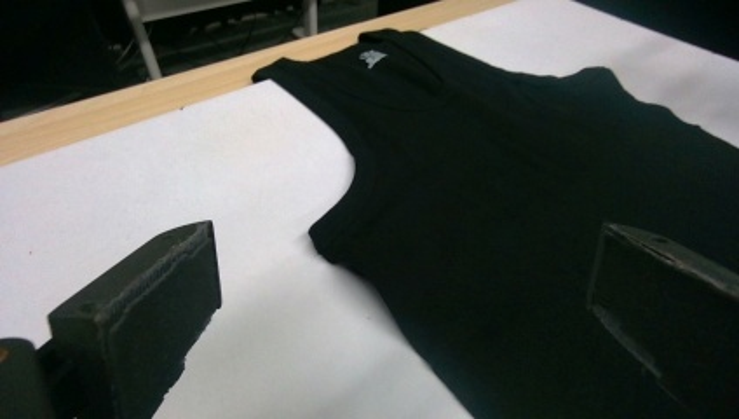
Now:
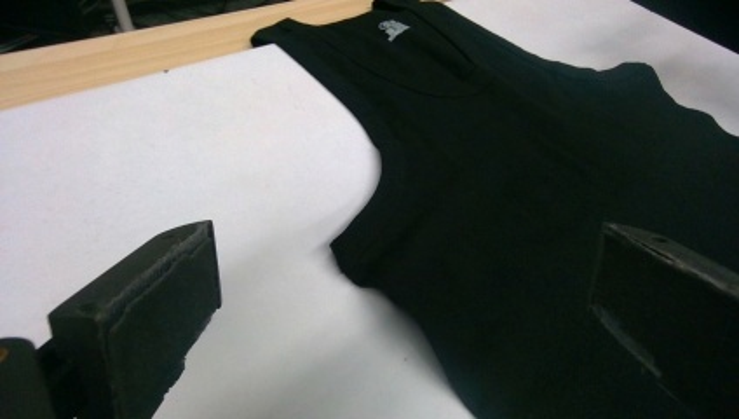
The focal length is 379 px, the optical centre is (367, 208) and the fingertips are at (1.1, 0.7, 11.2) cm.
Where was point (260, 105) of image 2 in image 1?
[257, 129]
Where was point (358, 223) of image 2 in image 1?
[332, 214]
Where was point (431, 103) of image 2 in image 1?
[402, 117]
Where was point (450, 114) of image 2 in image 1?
[418, 124]
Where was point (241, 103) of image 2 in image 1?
[241, 129]
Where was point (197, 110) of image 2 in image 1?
[205, 137]
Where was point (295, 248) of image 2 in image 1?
[281, 238]
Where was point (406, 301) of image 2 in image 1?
[370, 272]
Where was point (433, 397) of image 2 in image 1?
[390, 346]
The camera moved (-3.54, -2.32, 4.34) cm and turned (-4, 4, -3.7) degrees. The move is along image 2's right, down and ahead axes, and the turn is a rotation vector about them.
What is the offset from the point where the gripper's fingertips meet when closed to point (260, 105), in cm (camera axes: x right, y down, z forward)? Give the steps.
In image 1: (257, 129)
Lens distortion: small
With the camera's turn undone = (257, 129) rotated by (4, -4, 3.7) degrees = (232, 91)
Disparity in x = 232 - 260 = -28 px
Pixels from centre = 232 - 367 = -135 px
Depth = (focal length * move right - pixels from centre * move ahead) / disparity = (379 * (-3.54) - (-135) * 4.34) / (-28) = (-1341.66 - (-585.9)) / (-28) = -755.76 / (-28) = 27.0 cm
Right of the camera = (x - centre x) * depth / focal length = (260 - 367) * 27.0 / 379 = -7.6 cm
Down from the camera = (y - centre y) * depth / focal length = (105 - 208) * 27.0 / 379 = -7.3 cm
From the fingertips = (right, down, depth) - fingertips = (-7.6, -7.3, 27.0) - (1.1, 0.7, 11.2) = (-8.7, -8.0, 15.8) cm
Would closing now pinch that exact spot? no
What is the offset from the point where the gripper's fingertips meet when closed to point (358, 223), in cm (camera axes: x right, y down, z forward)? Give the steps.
In image 1: (332, 214)
Lens distortion: small
With the camera's turn undone = (332, 214) rotated by (4, -4, 3.7) degrees = (306, 184)
Disparity in x = 306 - 358 = -52 px
Pixels from centre = 306 - 367 = -61 px
Depth = (focal length * move right - pixels from centre * move ahead) / disparity = (379 * (-3.54) - (-61) * 4.34) / (-52) = (-1341.66 - (-264.74)) / (-52) = -1076.92 / (-52) = 20.7 cm
Right of the camera = (x - centre x) * depth / focal length = (358 - 367) * 20.7 / 379 = -0.5 cm
Down from the camera = (y - centre y) * depth / focal length = (223 - 208) * 20.7 / 379 = 0.8 cm
From the fingertips = (right, down, depth) - fingertips = (-0.5, 0.8, 20.7) - (1.1, 0.7, 11.2) = (-1.6, 0.1, 9.5) cm
Would closing now pinch that exact spot? no
